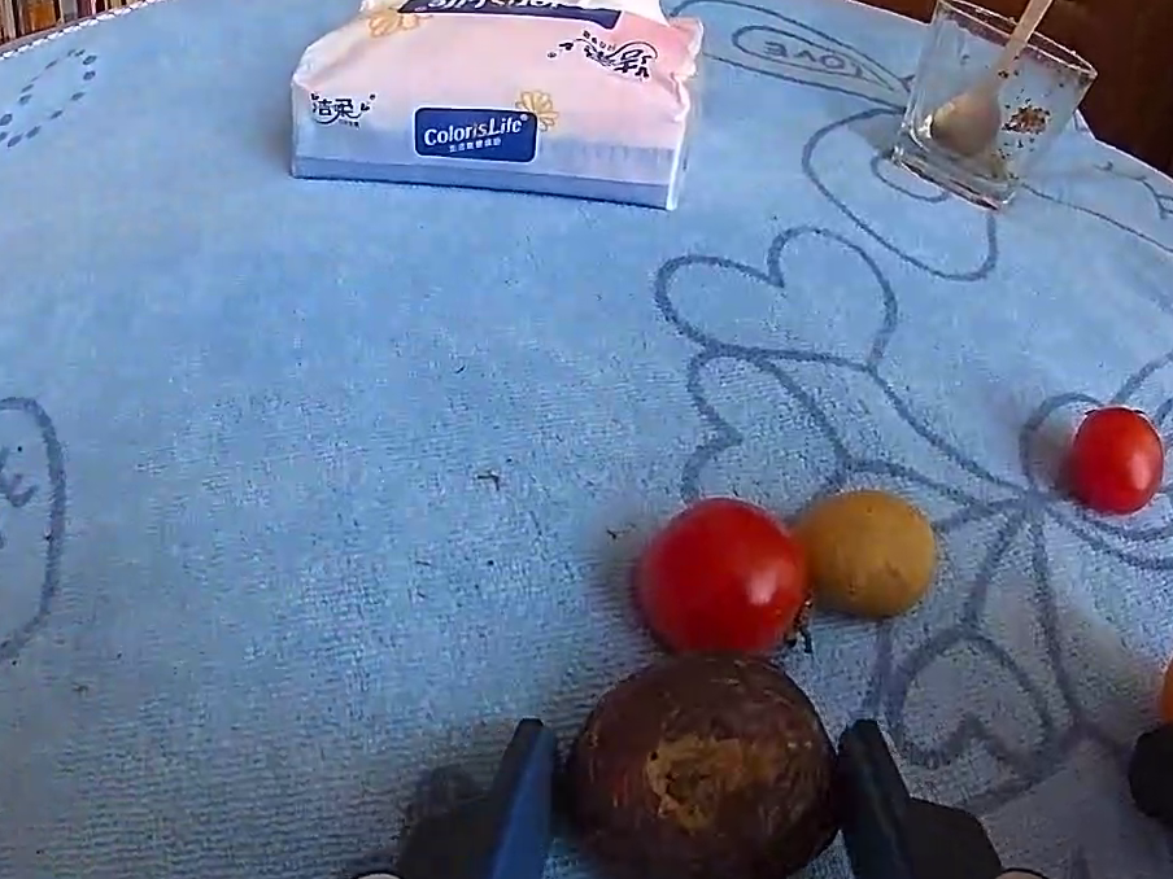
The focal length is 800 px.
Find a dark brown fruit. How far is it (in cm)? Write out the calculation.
Position in the image: (703, 756)
Edges: (570, 786), (831, 772)
Size in pixels = sqrt((831 - 570)**2 + (786 - 772)**2) = 261 px
True size ~ 3.9 cm
Distance = focal length * true size / size in pixels = 800 * 3.9 / 261 = 12.0 cm
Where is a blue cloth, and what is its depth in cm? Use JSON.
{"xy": [127, 498], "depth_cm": 13.9}
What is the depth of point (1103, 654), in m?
0.160
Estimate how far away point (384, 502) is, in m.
0.152
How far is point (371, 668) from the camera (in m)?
0.131
